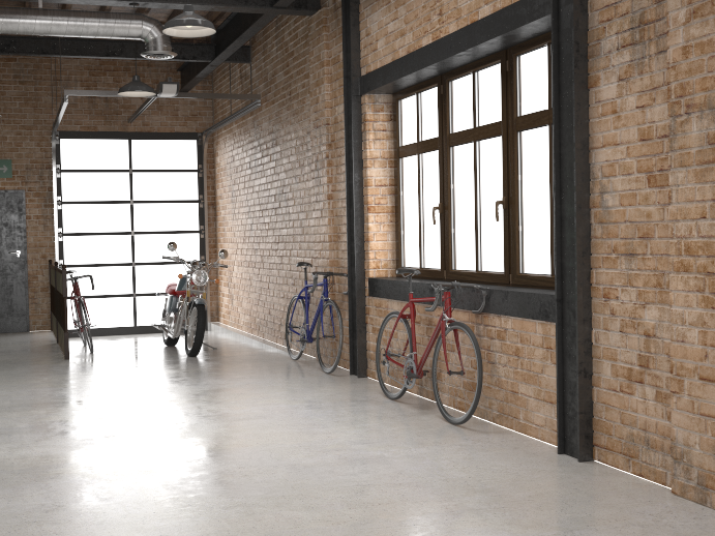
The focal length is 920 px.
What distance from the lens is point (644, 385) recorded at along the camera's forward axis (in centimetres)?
483

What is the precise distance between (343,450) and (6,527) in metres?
2.10

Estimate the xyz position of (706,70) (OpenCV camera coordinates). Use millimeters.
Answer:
(1572, -892, 4270)

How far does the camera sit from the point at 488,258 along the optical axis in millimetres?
6811

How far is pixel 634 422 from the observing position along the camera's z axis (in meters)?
4.89

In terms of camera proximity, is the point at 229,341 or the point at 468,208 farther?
the point at 229,341

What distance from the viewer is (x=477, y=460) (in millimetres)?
5255

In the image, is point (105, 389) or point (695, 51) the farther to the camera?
point (105, 389)

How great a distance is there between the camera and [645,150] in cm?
474

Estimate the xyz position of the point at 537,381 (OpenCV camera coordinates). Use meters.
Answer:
(1.11, 0.70, 5.75)

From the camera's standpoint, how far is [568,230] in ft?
17.4

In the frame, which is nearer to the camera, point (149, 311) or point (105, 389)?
point (105, 389)

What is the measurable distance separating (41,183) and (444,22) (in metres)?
8.45

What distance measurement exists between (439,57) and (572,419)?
2918 mm

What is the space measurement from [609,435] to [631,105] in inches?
69.5

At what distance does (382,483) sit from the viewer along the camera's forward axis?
4.78 m

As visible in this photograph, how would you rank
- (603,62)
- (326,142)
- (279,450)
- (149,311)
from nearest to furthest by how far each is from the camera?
(603,62) < (279,450) < (326,142) < (149,311)

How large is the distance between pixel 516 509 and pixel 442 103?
3933mm

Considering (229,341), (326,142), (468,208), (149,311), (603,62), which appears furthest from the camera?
(149,311)

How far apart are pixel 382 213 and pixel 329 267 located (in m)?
1.08

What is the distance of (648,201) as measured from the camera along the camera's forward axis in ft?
15.5

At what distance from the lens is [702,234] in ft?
14.2

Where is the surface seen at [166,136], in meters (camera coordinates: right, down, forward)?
(-2.95, -2.03, 13.95)
